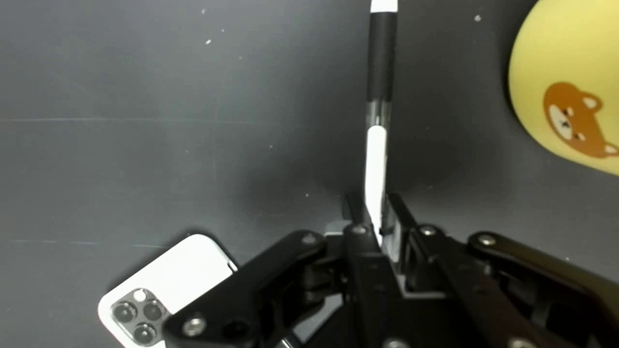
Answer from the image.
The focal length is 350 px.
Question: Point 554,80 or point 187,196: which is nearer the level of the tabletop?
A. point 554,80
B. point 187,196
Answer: B.

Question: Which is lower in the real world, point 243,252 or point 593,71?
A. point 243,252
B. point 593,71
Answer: A.

